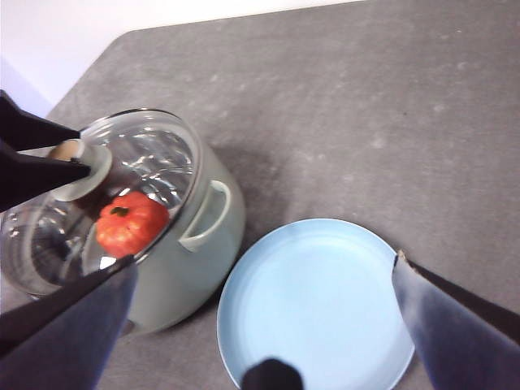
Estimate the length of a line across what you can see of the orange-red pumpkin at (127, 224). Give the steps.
Real span ≈ 7.3 cm
Endpoints: (103, 249), (152, 200)
Span in the image = √((152 - 103)² + (249 - 200)²) = 69 px
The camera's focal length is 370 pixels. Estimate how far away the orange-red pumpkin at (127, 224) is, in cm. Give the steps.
Depth = focal length × real span / span in the image = 370 × 7.3 / 69 = 39.1 cm
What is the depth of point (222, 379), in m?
0.378
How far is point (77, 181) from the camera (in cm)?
33.0
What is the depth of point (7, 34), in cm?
114.7
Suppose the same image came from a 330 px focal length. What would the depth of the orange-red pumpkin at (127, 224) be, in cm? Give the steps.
Depth = focal length × real span / span in the image = 330 × 7.3 / 69 = 34.9 cm
